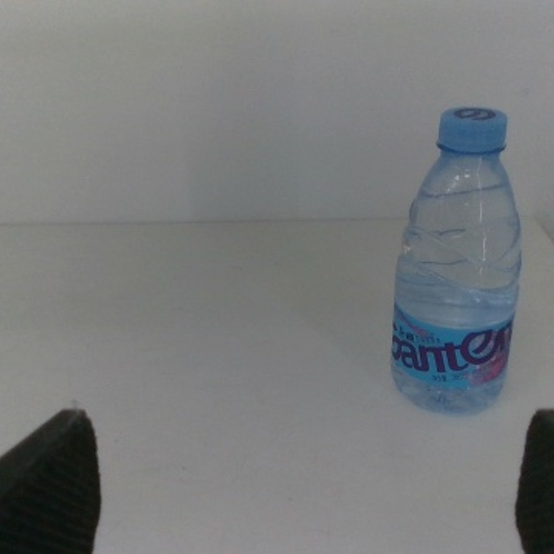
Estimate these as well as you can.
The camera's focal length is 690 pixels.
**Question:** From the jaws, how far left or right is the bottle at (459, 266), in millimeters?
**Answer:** Right by 91 millimeters.

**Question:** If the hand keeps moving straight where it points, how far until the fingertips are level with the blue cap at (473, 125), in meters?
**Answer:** Around 0.241 meters.

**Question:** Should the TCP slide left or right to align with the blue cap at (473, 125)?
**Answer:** Right.

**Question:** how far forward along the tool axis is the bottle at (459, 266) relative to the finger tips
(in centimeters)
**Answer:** Around 24.2 centimeters.

